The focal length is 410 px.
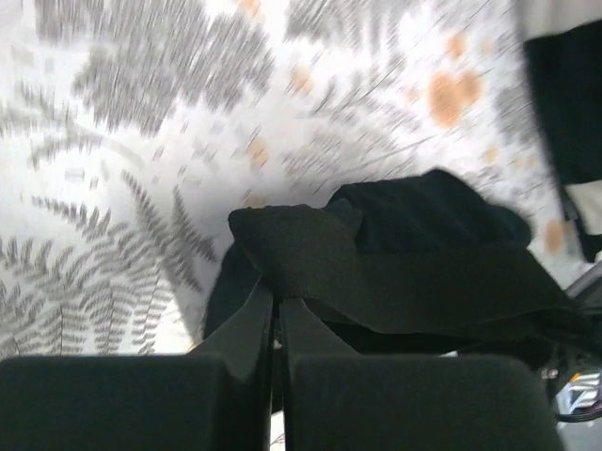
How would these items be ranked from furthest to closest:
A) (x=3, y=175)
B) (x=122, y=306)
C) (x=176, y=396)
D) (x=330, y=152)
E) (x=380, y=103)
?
(x=380, y=103) → (x=330, y=152) → (x=122, y=306) → (x=3, y=175) → (x=176, y=396)

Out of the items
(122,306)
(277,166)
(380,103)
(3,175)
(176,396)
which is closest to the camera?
(176,396)

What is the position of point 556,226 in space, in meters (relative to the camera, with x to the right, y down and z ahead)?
(0.286, 0.002, 0.463)

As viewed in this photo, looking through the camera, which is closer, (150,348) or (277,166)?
(150,348)

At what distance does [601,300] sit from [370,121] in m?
0.405

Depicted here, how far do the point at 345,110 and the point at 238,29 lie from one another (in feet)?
0.303

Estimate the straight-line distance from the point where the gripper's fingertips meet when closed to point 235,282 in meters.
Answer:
0.083

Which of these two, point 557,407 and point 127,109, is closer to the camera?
point 127,109

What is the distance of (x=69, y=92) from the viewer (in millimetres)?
194

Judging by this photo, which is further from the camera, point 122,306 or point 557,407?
point 557,407

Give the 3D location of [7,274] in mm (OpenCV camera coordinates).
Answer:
(-134, 22, 177)

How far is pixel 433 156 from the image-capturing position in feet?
1.138

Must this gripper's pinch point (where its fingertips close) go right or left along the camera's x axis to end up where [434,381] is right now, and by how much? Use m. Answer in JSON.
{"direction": "right", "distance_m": 0.020}

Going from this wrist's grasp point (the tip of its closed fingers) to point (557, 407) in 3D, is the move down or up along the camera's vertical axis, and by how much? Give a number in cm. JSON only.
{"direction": "down", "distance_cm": 18.1}

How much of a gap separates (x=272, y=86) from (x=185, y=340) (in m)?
0.164

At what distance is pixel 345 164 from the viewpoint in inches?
11.50

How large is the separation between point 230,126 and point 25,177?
11.2 centimetres

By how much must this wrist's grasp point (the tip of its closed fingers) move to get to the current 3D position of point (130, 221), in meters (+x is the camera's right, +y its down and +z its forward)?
(-0.081, -0.023, 0.059)

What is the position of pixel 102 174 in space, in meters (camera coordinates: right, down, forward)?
(-0.101, -0.026, 0.201)

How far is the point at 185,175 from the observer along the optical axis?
22.6 centimetres

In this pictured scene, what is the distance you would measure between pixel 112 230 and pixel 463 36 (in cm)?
34.9

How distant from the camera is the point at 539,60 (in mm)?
423

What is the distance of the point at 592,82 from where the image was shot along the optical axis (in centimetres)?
39.0

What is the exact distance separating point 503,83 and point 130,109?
36.6cm

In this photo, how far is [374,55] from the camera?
0.312 metres

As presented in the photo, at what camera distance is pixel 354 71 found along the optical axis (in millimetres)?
300

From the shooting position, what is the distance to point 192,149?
228 mm
